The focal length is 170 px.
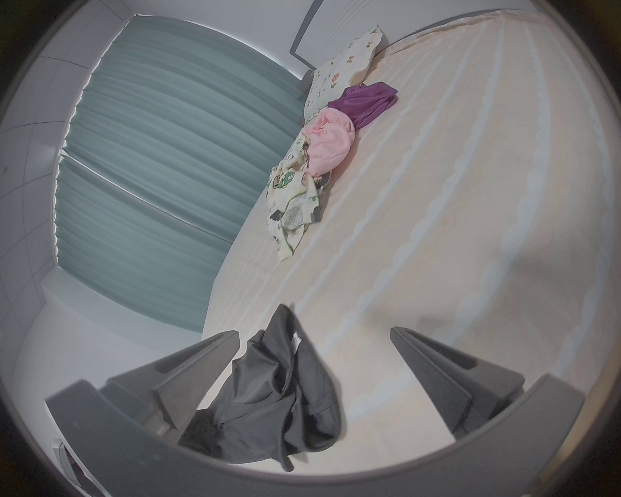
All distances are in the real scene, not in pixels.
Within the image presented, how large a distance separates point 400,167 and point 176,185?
178.0 cm

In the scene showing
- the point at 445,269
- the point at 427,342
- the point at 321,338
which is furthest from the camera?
the point at 321,338

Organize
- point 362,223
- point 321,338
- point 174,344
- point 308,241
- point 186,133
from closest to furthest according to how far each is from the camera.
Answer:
point 321,338, point 362,223, point 308,241, point 186,133, point 174,344

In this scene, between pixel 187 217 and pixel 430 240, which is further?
pixel 187 217

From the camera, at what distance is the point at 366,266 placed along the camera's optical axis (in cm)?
17.9

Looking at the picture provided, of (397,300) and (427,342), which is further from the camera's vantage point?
(397,300)

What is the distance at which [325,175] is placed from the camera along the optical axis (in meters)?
0.310

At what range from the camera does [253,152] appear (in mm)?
1352

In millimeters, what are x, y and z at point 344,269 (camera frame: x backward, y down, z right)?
(-204, 25, 42)

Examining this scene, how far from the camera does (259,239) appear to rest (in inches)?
23.74

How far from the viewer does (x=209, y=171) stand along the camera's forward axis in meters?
1.299

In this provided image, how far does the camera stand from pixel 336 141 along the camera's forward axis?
0.298m

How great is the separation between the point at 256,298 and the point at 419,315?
0.369 metres

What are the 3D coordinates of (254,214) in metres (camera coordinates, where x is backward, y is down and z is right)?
(-1.015, -0.219, -0.351)

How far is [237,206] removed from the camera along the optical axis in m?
1.529

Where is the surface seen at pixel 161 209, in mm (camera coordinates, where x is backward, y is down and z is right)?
(-1262, -385, -1433)

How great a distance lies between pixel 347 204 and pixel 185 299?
2.358m

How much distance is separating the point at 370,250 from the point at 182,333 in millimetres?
2805

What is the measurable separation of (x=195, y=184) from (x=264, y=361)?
1653 millimetres

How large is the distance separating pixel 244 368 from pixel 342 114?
1.905ft

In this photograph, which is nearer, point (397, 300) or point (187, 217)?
point (397, 300)

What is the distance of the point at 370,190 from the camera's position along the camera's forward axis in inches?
8.81

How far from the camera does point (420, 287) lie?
0.122 metres
